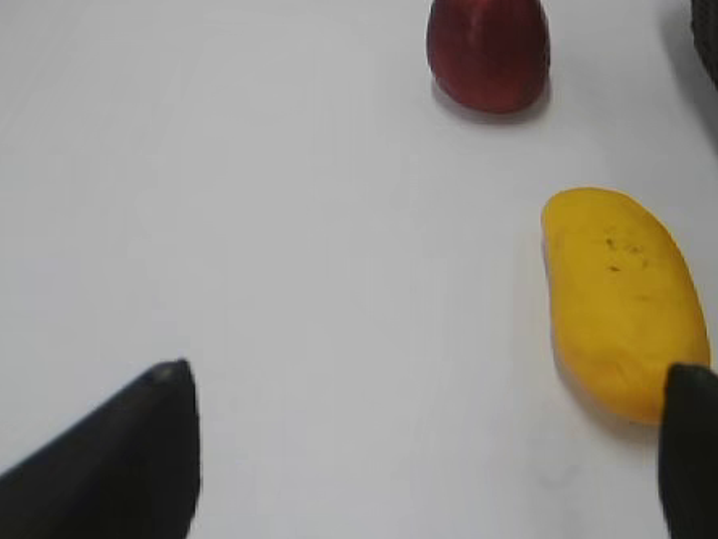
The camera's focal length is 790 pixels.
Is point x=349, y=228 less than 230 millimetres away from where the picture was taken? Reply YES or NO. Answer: NO.
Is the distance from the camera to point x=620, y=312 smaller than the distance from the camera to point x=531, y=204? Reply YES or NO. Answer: YES.
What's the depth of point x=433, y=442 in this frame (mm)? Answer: That's 365 millimetres.
